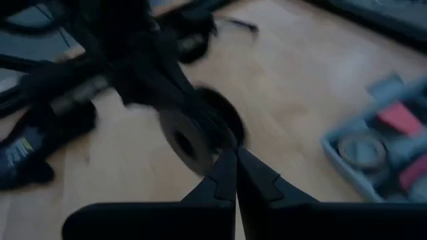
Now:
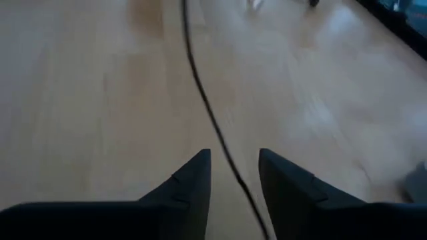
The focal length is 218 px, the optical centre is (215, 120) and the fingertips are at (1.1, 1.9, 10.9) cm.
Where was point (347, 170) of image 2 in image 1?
[290, 155]
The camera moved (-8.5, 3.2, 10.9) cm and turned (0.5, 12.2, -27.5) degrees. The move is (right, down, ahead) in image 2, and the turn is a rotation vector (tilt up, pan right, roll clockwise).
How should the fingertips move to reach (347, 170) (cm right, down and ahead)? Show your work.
Match in image 1: (290, 155)
Lens distortion: small
Corrected for the turn = (290, 155) rotated by (-0.5, -12.2, 27.5) degrees = (219, 174)
Disparity in x = 219 - 347 = -128 px
Pixels from centre = 219 - 215 = 4 px
Depth = (focal length · move right - pixels from centre · move ahead) / disparity = (218 · (-8.5) - 4 · 10.9) / (-128) = (-1853 - 43.6) / (-128) = -1896.6 / (-128) = 14.8 cm
Right of the camera = (x - centre x) · depth / focal length = (347 - 215) · 14.8 / 218 = 9.0 cm
Down from the camera = (y - centre y) · depth / focal length = (170 - 120) · 14.8 / 218 = 3.4 cm
From the fingertips = (right, down, depth) - fingertips = (9.0, 3.4, 14.8) - (1.1, 1.9, 10.9) = (7.9, 1.5, 3.9) cm
Between the fingers? no
